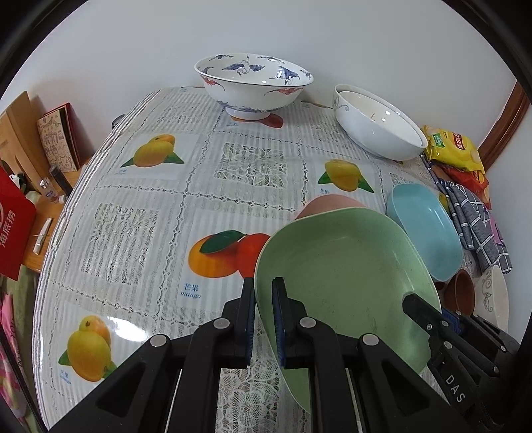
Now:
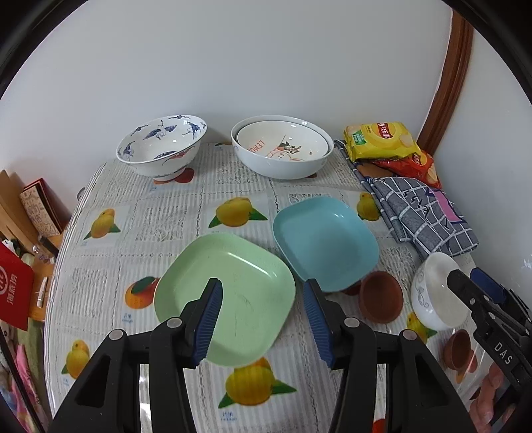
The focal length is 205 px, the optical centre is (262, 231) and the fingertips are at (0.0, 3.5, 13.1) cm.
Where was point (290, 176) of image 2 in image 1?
[389, 154]
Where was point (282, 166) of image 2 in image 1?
[386, 142]
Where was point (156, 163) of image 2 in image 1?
[258, 88]
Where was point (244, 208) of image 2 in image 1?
[354, 173]
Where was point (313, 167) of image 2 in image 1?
[411, 153]
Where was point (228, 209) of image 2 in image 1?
[338, 168]
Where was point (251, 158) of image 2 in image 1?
[362, 122]
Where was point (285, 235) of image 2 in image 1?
[398, 214]
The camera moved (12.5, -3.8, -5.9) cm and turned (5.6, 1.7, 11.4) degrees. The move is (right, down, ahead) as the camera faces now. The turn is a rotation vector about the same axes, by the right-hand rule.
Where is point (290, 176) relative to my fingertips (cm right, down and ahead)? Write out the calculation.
In image 1: (389, 154)
Lens distortion: too large to triangulate
Depth ≈ 33.9 cm
Right of the camera ≈ 4.7 cm
Down from the camera ≈ -9.4 cm
Offset = (right, down, depth) − fingertips = (4.7, -9.4, 33.9) − (0.0, 3.5, 13.1) = (4.7, -12.9, 20.8) cm
Is that point where the fingertips would close? no
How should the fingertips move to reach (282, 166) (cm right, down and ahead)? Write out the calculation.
In image 1: (386, 142)
Lens distortion: too large to triangulate
Depth ≈ 31.1 cm
Right of the camera ≈ 3.0 cm
Down from the camera ≈ -10.2 cm
Offset = (right, down, depth) − fingertips = (3.0, -10.2, 31.1) − (0.0, 3.5, 13.1) = (3.0, -13.7, 18.0) cm
Is that point where the fingertips would close? no
